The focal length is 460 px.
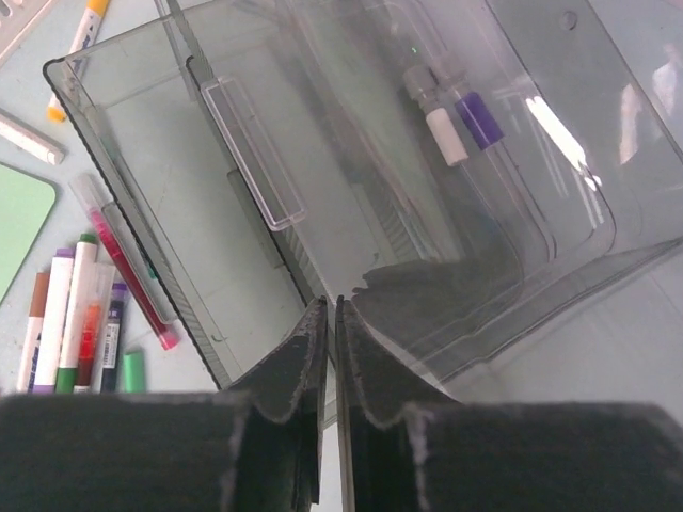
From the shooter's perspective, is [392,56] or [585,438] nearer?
[585,438]

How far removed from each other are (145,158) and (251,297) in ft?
0.43

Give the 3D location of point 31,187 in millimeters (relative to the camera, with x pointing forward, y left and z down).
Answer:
(327, 224, -50)

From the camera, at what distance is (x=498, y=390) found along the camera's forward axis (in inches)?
13.19

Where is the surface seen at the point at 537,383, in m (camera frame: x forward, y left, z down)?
(0.344, -0.146, 0.095)

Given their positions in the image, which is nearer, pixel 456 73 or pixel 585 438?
pixel 585 438

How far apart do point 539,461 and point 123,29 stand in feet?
1.40

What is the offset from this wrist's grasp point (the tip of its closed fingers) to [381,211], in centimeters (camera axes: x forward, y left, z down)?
(19.0, -3.3, -5.0)

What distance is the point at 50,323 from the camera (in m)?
0.30

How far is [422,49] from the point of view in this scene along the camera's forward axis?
1.224 ft

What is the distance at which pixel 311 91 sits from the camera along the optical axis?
334 mm

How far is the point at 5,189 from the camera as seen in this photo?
32.5 centimetres

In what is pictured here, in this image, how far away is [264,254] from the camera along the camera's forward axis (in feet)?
1.13

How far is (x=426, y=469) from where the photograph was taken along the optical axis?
0.102 ft

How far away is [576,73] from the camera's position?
40.4 cm

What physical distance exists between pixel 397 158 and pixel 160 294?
202 mm

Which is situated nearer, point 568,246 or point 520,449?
point 520,449

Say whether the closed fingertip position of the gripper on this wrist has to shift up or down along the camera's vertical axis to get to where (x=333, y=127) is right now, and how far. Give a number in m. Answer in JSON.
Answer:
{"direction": "up", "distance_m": 0.111}

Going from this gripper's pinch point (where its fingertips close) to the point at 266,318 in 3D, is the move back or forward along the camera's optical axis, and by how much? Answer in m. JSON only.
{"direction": "forward", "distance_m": 0.186}

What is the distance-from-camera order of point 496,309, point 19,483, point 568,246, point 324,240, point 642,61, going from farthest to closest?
point 642,61, point 568,246, point 496,309, point 324,240, point 19,483

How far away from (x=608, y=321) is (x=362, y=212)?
0.712ft

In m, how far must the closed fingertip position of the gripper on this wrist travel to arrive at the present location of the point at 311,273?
0.17

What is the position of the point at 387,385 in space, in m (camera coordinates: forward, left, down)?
(0.081, -0.008, 0.023)

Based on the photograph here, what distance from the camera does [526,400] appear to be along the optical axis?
1.118 ft

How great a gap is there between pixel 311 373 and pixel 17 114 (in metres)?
0.37

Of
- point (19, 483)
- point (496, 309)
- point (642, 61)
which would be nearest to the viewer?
point (19, 483)

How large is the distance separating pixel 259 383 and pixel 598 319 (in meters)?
0.36
